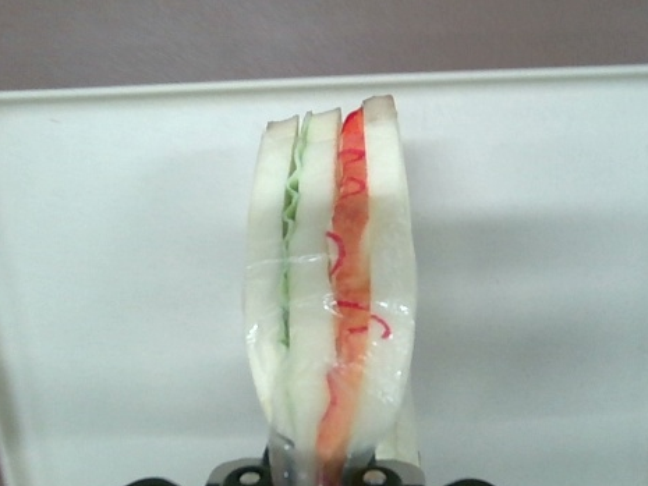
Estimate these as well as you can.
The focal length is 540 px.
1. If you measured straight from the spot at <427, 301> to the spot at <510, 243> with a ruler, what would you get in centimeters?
5.4 cm
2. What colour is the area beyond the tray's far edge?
It is a brownish grey.
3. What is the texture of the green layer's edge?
Wavy and ruffled.
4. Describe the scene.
A gripper at the bottom edge is at a layered sandwich, or a model of one, in clear wrapping. Behind it is a pale, plain tray-like surface, with a brownish-grey area beyond its edge.
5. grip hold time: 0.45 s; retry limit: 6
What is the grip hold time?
The grip hold time is 0.45 s.
